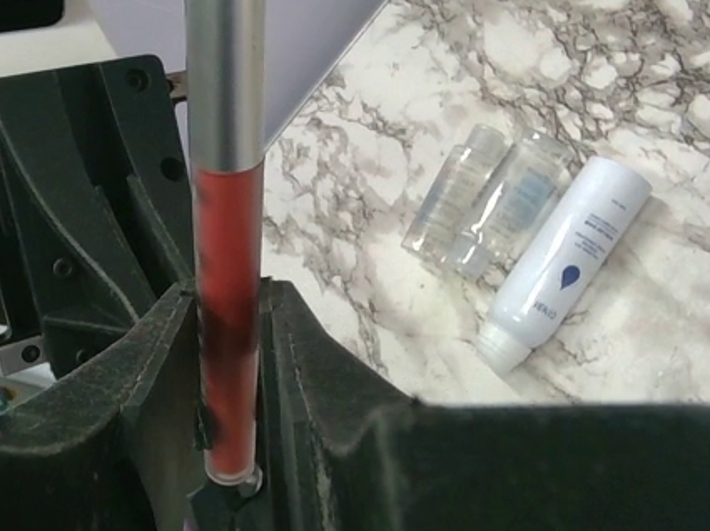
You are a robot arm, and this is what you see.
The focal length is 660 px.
- the white bottle at (x=608, y=194) est. width: 4.2 cm
- real length of the white bottle at (x=608, y=194): 15.4 cm
- the white bottle at (x=608, y=194) depth value: 41.5 cm
